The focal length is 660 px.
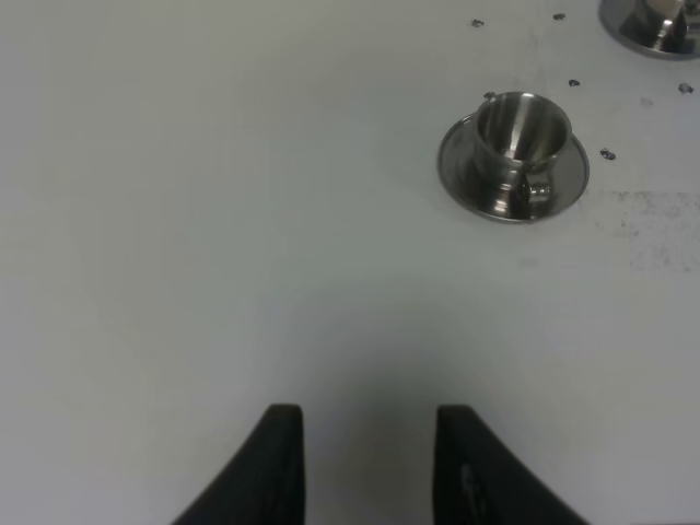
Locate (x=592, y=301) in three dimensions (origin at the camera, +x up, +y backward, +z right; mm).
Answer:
(-21, -396, 140)

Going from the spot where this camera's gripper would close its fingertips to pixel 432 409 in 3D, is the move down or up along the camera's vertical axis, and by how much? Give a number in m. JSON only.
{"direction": "down", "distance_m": 0.047}

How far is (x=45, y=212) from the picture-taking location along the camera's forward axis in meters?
0.426

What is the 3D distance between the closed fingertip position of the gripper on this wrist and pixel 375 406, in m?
0.241

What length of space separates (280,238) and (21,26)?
29.4 cm

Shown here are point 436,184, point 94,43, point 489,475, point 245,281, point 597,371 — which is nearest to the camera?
point 489,475

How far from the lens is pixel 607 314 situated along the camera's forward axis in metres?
0.391

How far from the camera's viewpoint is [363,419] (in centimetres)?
35.6

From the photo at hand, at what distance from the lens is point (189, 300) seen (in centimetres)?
39.4

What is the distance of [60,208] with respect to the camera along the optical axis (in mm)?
428

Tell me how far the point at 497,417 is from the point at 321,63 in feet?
0.973

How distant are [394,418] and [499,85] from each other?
10.67 inches

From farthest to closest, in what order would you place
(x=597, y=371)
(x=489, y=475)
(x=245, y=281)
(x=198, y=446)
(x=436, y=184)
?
(x=436, y=184), (x=245, y=281), (x=597, y=371), (x=198, y=446), (x=489, y=475)

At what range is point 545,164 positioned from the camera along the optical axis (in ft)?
1.316

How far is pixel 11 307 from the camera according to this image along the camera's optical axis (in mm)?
389

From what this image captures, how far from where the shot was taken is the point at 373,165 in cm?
45.3

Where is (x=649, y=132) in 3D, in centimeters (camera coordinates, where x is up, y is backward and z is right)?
(9.4, -47.2, 20.6)

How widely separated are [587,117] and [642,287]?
0.143 meters

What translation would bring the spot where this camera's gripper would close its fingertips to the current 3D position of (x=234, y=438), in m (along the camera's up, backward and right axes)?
(-0.060, -0.226, -0.067)

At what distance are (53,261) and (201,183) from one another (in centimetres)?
10.3

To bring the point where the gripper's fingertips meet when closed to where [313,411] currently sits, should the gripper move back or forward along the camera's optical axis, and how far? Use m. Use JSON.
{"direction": "forward", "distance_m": 0.234}

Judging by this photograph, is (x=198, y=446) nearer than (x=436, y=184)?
Yes

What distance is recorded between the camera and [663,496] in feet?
1.100

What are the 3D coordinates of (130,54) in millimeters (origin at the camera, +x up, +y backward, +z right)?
(161, -508, -171)

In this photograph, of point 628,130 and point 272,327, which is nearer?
point 272,327

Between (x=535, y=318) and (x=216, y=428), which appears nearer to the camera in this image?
(x=216, y=428)

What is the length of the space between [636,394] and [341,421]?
0.527 feet
